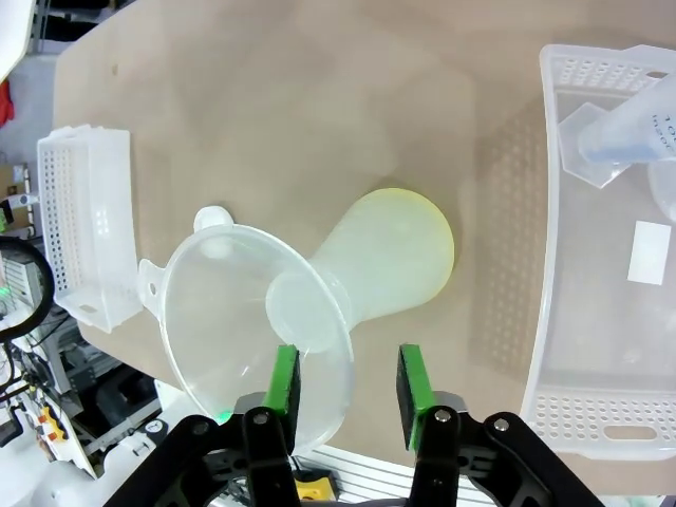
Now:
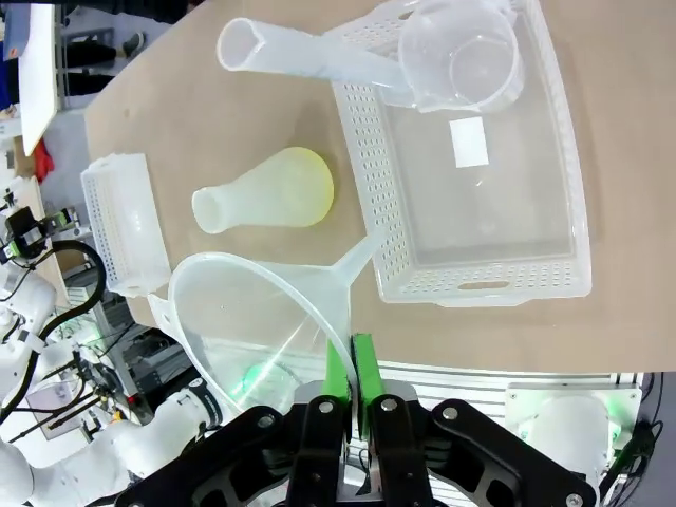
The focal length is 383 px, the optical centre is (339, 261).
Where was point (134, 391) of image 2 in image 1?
[67, 388]
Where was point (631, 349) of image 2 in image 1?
out of view
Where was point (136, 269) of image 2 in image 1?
[94, 281]
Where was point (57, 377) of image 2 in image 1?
out of view
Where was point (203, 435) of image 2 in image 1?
hidden
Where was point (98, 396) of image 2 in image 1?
[27, 383]
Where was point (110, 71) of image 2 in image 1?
[95, 19]
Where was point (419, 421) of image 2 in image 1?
on the gripper
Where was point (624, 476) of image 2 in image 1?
out of view
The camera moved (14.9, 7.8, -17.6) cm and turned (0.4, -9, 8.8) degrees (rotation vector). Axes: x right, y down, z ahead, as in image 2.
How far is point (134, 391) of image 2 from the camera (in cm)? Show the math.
Match in image 1: (67, 388)
Lens distortion: too large to triangulate
Depth by eye: about 168.1 cm
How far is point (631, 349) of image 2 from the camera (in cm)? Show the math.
Match in image 1: out of view, so can't triangulate
Depth by eye: about 33.6 cm
